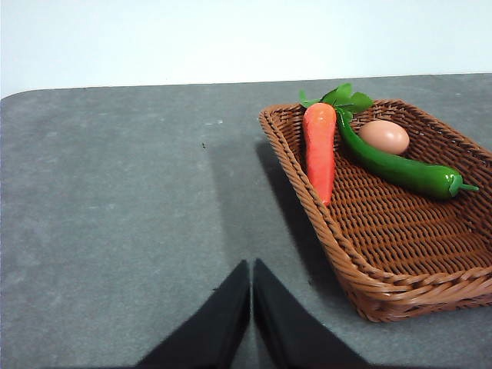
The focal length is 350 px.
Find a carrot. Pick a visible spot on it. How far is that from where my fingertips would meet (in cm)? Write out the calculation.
Where the fingertips would meet: at (254, 268), depth ≈ 12.3 cm
Carrot: at (320, 150), depth ≈ 36.5 cm
Forward = object depth - fingertip depth = 36.5 - 12.3 = 24.2 cm
Right of the fingertips ≈ 7.1 cm
Down from the fingertips ≈ -6.6 cm
Distance = √(forward² + right² + down²) = √(24.2² + 7.1² + (-6.6)²) = 26.1 cm
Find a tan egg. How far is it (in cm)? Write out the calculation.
Position in the image: (383, 136)
Opposite edges: (361, 126), (408, 144)
Apparent size = √((408 - 361)² + (144 - 126)²) = 50 px
Real size ≈ 5.7 cm
Depth = focal length × real size / apparent size = 350 × 5.7 / 50 = 39.9 cm
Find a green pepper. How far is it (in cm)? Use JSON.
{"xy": [400, 171], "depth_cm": 36.0}
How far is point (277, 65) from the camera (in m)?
0.724
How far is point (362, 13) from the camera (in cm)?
69.8
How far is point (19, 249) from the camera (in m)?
0.304
